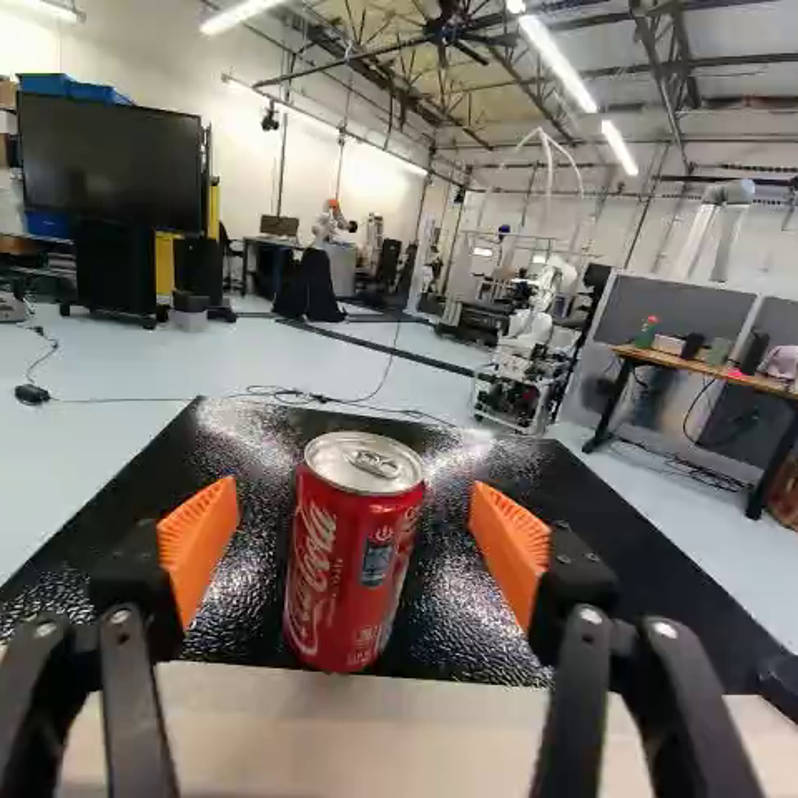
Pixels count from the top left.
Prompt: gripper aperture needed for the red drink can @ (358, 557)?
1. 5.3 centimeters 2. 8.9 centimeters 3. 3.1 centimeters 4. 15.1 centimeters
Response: 1

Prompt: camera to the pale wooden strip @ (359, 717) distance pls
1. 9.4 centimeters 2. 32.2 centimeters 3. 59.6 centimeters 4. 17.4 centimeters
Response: 4

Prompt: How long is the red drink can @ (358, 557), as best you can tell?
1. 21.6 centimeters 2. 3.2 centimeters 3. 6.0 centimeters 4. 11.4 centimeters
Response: 4

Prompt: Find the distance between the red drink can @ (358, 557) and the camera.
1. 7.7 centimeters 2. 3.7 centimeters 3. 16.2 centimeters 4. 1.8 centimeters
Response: 3

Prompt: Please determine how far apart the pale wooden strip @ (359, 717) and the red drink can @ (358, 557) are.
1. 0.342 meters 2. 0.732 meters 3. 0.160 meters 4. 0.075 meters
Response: 4

